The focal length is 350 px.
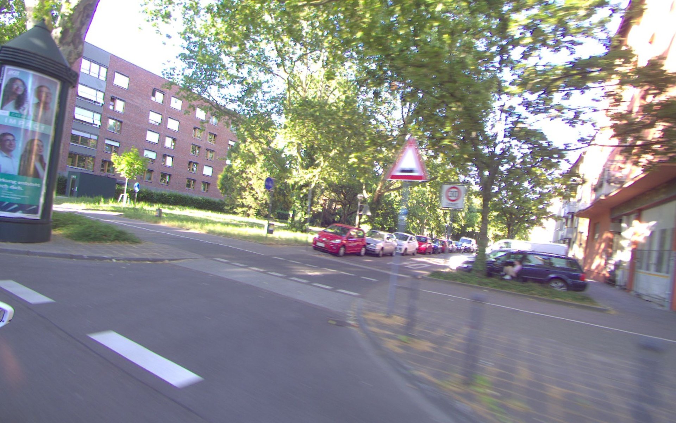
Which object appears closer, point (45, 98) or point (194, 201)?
point (45, 98)

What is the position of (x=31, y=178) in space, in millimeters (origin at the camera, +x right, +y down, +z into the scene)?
(-7499, -987, 8470)

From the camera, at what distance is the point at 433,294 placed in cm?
924

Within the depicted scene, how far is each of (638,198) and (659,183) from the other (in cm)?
315

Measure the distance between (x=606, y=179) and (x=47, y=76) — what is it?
24.2 metres

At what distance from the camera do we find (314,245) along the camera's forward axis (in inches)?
670

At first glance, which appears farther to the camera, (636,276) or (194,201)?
(194,201)

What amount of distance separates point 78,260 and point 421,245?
24.9 m

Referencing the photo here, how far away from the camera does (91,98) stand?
48.4 m

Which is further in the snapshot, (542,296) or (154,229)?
(154,229)

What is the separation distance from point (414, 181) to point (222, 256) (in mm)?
7355

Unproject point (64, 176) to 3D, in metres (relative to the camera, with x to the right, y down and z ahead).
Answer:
(-36.93, -5.83, 46.72)

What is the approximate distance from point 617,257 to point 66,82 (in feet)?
88.7

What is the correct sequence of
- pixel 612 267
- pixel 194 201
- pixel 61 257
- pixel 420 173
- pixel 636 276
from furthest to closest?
pixel 194 201, pixel 612 267, pixel 636 276, pixel 61 257, pixel 420 173

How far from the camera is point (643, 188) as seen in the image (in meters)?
14.8

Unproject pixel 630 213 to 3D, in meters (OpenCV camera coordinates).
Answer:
(15.19, -0.39, 18.15)

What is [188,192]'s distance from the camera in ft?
207

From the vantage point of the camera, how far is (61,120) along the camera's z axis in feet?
29.2

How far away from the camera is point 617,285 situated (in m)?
18.5

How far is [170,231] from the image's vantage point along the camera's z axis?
17048 millimetres

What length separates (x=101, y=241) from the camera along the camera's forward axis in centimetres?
1007

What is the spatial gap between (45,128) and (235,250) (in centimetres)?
637

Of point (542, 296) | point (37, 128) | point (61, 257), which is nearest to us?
point (61, 257)
